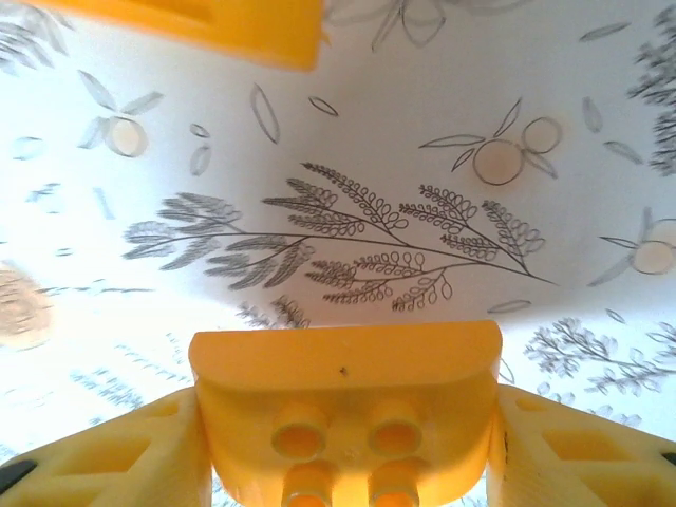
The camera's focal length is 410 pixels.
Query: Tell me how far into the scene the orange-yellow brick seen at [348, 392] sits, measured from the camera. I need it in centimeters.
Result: around 7.2 centimeters
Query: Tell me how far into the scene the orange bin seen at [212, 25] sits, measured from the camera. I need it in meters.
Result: around 0.061 meters
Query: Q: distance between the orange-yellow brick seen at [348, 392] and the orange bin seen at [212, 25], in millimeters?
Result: around 63 millimeters
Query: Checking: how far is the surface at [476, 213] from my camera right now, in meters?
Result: around 0.102 meters
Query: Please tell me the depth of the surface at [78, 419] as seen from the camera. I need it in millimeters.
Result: around 130 millimeters
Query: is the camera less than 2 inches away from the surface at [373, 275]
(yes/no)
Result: no
